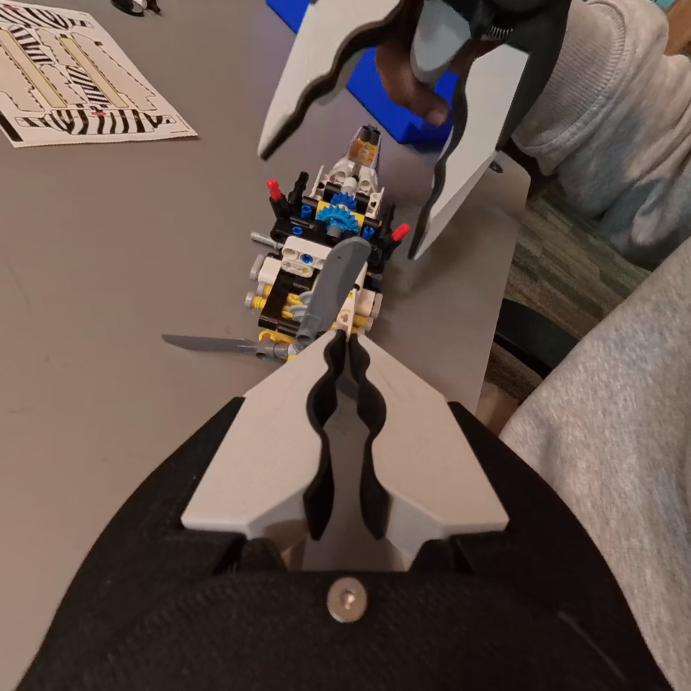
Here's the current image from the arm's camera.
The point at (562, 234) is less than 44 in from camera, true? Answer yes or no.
no
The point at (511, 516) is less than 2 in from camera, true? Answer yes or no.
no
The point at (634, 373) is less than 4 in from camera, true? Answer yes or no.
no
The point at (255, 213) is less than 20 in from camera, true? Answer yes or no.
yes
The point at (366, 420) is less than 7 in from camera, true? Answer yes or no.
yes
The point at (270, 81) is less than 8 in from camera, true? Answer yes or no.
no
